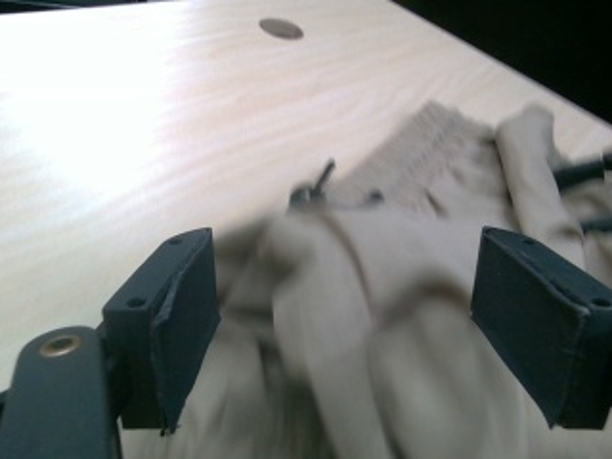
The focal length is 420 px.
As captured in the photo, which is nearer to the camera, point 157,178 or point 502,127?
point 157,178

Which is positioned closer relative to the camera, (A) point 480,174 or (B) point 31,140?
(B) point 31,140

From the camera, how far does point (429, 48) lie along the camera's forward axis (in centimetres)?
51.9

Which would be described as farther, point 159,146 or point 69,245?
point 159,146

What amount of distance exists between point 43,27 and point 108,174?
0.189m

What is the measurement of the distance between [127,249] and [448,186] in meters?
0.220

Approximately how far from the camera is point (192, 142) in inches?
11.30

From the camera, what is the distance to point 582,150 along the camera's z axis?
0.430 meters

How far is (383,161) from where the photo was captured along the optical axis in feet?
1.011

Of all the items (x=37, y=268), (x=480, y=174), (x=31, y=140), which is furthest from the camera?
(x=480, y=174)

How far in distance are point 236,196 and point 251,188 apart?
13 mm

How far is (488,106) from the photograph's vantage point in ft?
1.468

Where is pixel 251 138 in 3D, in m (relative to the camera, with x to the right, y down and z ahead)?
(-0.040, -0.067, 0.306)

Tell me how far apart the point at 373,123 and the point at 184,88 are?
161 millimetres

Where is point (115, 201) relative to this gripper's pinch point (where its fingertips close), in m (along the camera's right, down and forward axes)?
(-0.118, -0.023, 0.122)

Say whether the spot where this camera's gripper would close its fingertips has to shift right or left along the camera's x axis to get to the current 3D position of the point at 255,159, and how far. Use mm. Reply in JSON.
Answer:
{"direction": "left", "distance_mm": 45}

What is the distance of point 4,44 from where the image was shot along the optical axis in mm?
310

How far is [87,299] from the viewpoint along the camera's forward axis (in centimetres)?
19.1

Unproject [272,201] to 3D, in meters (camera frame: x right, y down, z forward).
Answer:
(-0.022, -0.018, 0.267)

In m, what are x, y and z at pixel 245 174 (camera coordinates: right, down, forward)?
(-0.040, -0.036, 0.278)

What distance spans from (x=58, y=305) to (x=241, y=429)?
100mm

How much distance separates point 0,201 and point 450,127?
319 millimetres

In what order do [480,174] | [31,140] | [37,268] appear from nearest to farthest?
[37,268], [31,140], [480,174]

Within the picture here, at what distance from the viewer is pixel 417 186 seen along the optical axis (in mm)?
296

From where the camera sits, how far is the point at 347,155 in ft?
1.052

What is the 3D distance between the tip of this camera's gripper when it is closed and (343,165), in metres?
0.207
